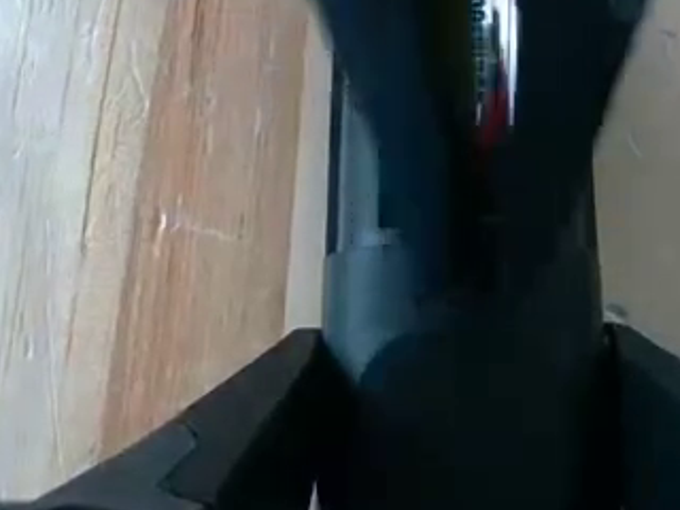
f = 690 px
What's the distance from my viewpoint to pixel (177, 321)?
124 mm.

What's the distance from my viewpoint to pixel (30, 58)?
141 mm.

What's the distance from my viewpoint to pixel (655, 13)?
121 mm.

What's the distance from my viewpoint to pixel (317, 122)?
127 mm.

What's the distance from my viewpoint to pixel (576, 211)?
94 mm.

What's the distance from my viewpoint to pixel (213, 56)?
134 mm.

